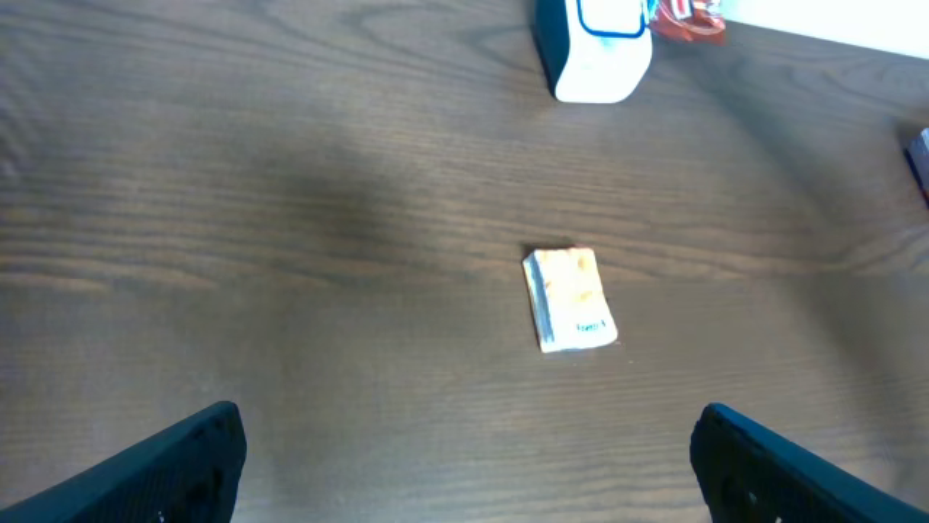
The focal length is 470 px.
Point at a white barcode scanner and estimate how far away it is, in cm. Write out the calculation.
Location: (591, 31)
Edge pixels: (540, 51), (651, 51)
Apparent size = 651 − 540 = 111 px
Real size ≈ 10.3 cm
Distance = focal length × real size / apparent size = 470 × 10.3 / 111 = 43.6 cm
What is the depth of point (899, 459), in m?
0.413
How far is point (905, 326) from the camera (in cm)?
48.1
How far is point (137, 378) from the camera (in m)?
0.272
